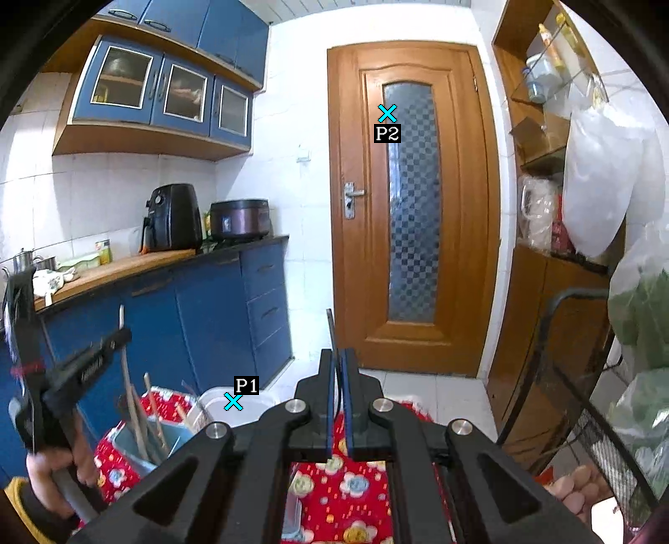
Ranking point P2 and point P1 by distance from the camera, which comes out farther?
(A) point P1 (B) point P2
B
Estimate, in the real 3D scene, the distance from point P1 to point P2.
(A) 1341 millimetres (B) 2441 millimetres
A
